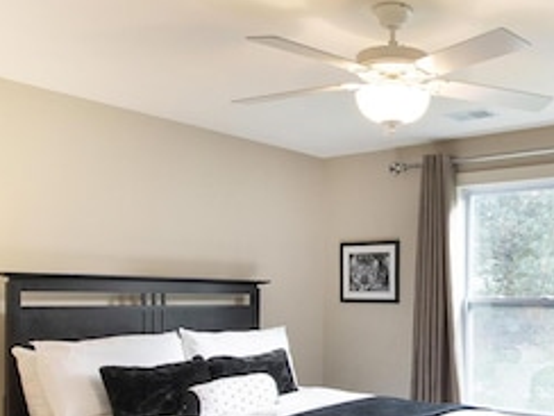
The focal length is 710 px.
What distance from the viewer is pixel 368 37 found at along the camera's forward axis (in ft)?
10.3

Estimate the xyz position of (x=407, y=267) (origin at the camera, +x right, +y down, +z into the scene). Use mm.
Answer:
(979, 438, 5236)

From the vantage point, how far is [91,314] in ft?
14.3

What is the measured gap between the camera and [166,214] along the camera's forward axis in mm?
4904

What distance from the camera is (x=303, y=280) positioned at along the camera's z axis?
18.6 feet

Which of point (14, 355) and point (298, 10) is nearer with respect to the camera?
point (298, 10)

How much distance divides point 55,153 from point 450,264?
250cm

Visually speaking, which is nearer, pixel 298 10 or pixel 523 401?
pixel 298 10

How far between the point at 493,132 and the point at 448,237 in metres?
0.78

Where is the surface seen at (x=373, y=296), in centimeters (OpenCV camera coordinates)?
(75, 68, 544)

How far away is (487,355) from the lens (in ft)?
15.7

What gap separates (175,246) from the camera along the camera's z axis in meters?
4.92

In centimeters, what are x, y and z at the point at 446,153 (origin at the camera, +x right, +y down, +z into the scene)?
(120, -39, 499)

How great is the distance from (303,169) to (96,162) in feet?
5.58

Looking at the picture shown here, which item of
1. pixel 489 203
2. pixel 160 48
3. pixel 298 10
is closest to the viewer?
pixel 298 10

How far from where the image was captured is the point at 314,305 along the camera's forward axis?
572 cm

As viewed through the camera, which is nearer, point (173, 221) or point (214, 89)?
point (214, 89)

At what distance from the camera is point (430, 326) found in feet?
15.7

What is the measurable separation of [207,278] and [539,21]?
290 cm

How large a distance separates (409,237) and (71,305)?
2.33 meters

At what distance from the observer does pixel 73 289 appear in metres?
4.31

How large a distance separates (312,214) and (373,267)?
2.22 feet

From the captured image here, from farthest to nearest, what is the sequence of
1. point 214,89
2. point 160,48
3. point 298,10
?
point 214,89 > point 160,48 > point 298,10
